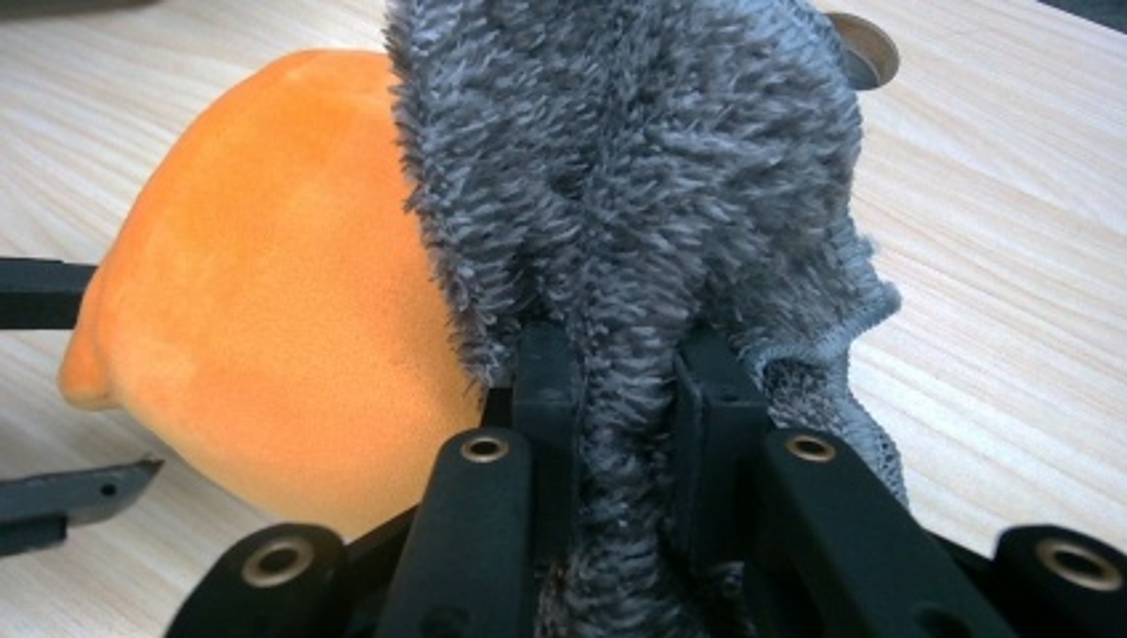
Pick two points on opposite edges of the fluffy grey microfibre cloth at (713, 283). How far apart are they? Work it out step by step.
Physical size ≈ 6.9 cm
Edges: (459, 337), (870, 251)
Apparent size = sqrt((870 - 459)^2 + (337 - 251)^2) = 420 px
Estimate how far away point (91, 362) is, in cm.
13.2
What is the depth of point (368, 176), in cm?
12.6
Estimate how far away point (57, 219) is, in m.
0.219
